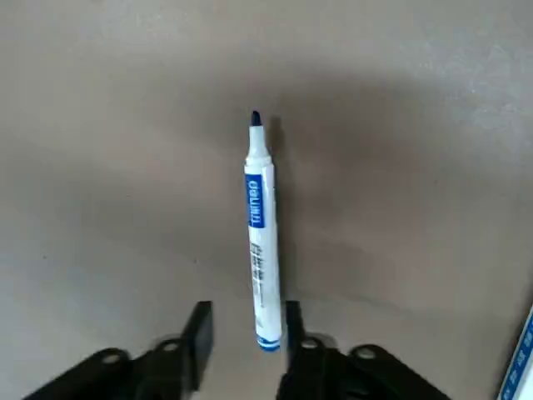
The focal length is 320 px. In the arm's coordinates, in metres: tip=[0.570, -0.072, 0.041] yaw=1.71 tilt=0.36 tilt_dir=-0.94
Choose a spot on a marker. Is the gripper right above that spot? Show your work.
Marker: pixel (261, 224)
Going straight down, the gripper lands at: (264, 291)
Error right in the image ≈ -0.001 m
Error up in the image ≈ 0.038 m
Image right, in the arm's axes = (cos(yaw), sin(yaw)) = (cos(1.71), sin(1.71)) = (-0.139, 0.990)
Image up, in the arm's axes = (-sin(yaw), cos(yaw)) = (-0.990, -0.139)
Move = error right × image right + error up × image up = -0.001 × (-0.139, 0.990) + 0.038 × (-0.990, -0.139) = (-0.037, -0.006) m
Target = tip + move = (0.570, -0.072) + (-0.037, -0.006) = (0.533, -0.078) m
Length of the move = √((-0.037)² + (-0.006)²) = 0.037 m
Lined up (within 0.02 m)? 0.037 ≥ 0.02, so no
